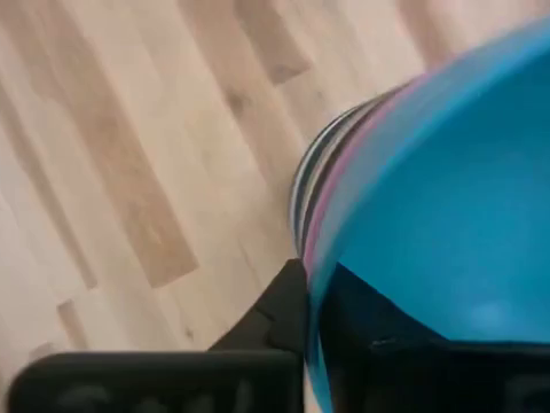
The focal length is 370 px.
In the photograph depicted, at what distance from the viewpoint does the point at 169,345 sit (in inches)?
12.91

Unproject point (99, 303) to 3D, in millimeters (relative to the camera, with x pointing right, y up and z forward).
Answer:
(-159, -87, 330)

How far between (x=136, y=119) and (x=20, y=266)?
172 millimetres

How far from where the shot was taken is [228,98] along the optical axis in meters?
0.336

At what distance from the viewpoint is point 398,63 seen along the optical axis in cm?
33.6

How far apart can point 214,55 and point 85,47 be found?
12.2 cm

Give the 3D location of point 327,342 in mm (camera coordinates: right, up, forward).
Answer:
(11, -30, 81)

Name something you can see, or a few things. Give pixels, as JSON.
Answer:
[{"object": "bright blue bowl", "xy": [496, 196]}]

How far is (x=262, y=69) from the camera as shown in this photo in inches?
13.27

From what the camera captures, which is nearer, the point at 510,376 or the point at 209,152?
the point at 510,376

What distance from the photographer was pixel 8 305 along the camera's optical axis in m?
0.332

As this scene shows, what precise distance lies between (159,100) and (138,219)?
4.34 inches

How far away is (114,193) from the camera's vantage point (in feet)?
1.097

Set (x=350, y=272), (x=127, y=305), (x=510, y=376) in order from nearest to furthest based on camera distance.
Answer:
(x=510, y=376), (x=350, y=272), (x=127, y=305)

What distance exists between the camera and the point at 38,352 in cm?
32.9

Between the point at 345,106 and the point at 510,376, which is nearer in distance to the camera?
the point at 510,376

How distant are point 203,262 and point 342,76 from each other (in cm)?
20.8

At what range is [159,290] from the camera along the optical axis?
33.0 cm
